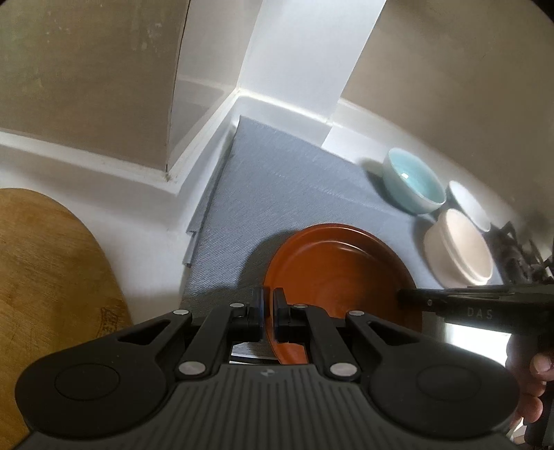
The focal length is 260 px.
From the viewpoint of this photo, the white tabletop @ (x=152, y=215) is 20.5cm away.
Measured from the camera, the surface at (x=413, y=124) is 47.7cm away.
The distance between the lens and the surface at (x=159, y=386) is 5.0cm.
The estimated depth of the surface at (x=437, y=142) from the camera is 49.4cm.
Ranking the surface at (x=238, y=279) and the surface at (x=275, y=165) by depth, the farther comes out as the surface at (x=275, y=165).
